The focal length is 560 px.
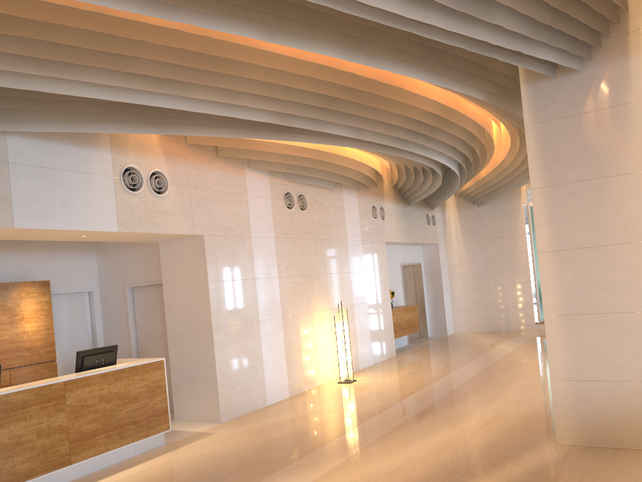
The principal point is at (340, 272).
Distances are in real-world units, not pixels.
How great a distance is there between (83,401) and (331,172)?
6057 mm

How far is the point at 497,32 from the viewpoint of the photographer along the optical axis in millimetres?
4360

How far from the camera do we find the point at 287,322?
9149 mm

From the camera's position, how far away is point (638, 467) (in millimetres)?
4639

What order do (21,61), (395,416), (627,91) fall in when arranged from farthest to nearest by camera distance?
(395,416) → (627,91) → (21,61)

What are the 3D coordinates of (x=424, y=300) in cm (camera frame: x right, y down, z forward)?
(236, 76, 1566)

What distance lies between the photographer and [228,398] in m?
7.78

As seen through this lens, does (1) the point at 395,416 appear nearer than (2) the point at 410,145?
Yes

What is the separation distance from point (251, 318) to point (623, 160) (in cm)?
541

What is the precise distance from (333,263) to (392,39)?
629 centimetres

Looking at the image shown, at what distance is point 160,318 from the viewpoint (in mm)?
8576

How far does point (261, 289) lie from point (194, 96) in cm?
401

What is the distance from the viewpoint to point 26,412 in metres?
5.36

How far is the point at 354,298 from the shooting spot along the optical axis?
11.2m

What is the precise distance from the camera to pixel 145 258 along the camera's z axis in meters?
8.56

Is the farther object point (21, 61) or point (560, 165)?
point (560, 165)

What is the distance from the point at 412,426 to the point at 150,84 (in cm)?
460

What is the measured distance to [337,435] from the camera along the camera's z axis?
21.2 feet

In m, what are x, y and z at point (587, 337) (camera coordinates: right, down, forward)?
(2.33, 0.60, 5.24)

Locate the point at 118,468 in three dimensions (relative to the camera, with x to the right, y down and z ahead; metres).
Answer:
(-2.39, 2.11, 6.00)

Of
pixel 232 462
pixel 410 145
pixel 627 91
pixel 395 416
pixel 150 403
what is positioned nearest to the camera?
pixel 627 91

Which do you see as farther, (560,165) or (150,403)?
(150,403)

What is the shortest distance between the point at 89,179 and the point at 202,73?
208cm
